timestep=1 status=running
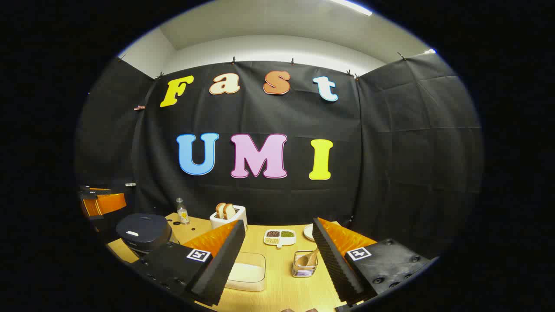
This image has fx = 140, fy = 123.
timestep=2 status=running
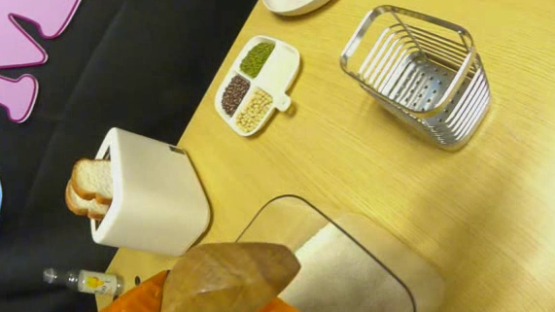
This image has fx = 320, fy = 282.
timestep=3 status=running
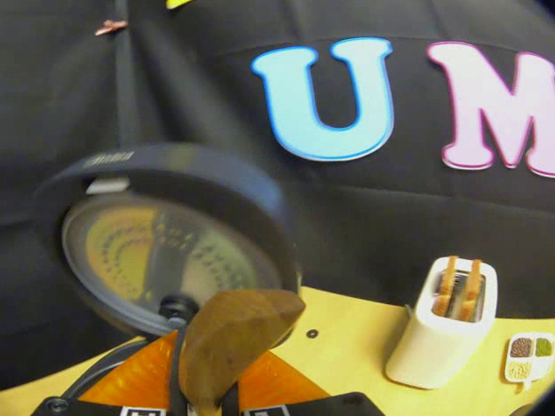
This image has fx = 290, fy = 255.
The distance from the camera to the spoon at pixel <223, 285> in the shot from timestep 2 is 84 mm.
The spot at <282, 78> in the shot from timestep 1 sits 946 mm from the camera.
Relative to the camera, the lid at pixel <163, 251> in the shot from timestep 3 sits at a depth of 216 mm.
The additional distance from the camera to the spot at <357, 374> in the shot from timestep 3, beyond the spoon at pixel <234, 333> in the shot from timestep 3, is 339 mm.
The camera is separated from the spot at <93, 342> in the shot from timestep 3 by 877 mm.
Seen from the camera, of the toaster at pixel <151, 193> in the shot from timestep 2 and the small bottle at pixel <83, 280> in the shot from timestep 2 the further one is the small bottle.
